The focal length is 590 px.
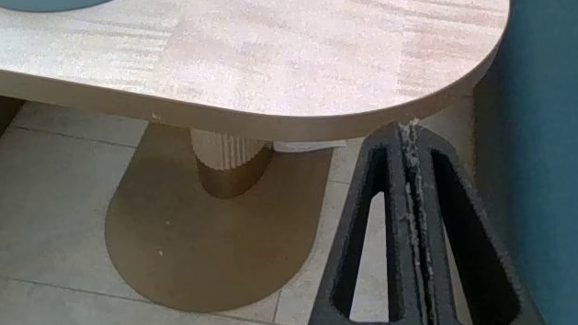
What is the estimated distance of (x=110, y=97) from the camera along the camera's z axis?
32.2 centimetres

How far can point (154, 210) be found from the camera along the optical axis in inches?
45.15

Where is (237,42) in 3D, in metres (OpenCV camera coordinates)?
(-0.029, -0.069, 0.346)

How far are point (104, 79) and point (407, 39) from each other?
0.17 m

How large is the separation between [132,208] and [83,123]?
0.823 feet

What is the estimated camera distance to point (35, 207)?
113.9 cm

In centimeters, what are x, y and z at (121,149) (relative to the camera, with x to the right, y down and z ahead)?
(-33.5, -2.8, 123.8)

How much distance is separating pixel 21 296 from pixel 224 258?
337 mm

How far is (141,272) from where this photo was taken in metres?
1.06

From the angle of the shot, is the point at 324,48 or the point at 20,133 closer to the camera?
the point at 324,48

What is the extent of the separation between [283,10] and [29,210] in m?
0.92

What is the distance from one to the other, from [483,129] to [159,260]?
60.6cm

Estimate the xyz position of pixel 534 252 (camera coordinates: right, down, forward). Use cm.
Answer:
(28.0, 10.2, 65.5)

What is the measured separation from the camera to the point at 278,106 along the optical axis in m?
0.31

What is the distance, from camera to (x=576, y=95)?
789 mm

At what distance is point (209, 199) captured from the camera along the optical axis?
1165mm

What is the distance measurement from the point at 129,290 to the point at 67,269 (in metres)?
0.12

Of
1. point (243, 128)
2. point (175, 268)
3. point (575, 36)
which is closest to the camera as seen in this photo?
point (243, 128)

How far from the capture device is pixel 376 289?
107.6 centimetres

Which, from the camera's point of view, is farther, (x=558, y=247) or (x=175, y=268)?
(x=175, y=268)

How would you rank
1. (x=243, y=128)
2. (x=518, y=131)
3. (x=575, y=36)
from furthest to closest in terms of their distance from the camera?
(x=575, y=36)
(x=518, y=131)
(x=243, y=128)

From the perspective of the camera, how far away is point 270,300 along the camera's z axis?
1.04 m

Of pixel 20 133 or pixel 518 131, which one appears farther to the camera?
pixel 20 133
